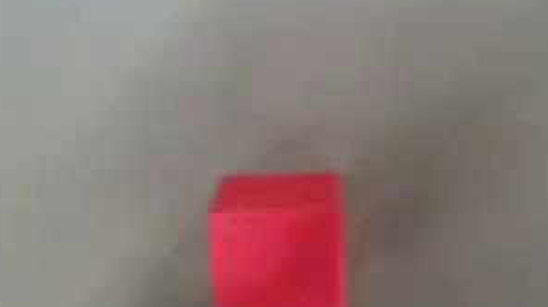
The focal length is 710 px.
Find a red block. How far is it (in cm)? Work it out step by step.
Pixel: (274, 227)
Edge pixels: (211, 255), (343, 251)
Apparent size = √((343 − 211)² + (255 − 251)²) = 132 px
Physical size ≈ 3.4 cm
Distance = focal length × physical size ÷ apparent size = 710 × 3.4 ÷ 132 = 18.3 cm
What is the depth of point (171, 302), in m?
0.223
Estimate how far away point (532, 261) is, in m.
0.225
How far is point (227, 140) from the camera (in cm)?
21.1
